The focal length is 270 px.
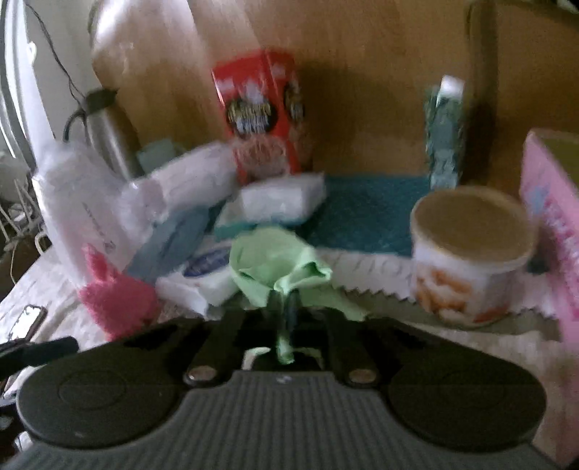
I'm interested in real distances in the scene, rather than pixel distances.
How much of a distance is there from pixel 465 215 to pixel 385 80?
249mm

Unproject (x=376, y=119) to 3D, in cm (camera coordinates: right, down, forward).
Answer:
(12.9, -15.4, 33.2)

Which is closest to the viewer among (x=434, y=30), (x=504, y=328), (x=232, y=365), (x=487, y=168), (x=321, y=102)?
(x=232, y=365)

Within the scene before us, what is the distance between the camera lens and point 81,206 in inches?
7.58

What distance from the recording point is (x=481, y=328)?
120mm

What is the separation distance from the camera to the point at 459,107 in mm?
229

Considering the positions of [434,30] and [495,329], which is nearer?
[495,329]

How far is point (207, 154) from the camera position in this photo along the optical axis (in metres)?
0.362

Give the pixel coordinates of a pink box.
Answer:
(550,231)

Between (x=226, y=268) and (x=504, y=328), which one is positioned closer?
(x=504, y=328)

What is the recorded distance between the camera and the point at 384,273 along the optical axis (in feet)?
0.597

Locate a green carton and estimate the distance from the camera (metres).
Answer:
(445, 134), 0.245 metres

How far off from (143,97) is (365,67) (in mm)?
456

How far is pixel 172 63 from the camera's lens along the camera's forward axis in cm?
40.7

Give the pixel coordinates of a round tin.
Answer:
(470,253)

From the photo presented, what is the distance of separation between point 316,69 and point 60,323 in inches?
18.13

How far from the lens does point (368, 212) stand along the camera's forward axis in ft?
0.851

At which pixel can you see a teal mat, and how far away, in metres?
(366, 213), 0.257 metres

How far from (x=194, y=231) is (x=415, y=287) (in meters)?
0.221

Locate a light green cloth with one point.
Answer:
(279,264)

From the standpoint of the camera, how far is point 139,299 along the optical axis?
175mm

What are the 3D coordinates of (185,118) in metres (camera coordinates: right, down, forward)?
(-0.191, -0.223, 0.474)
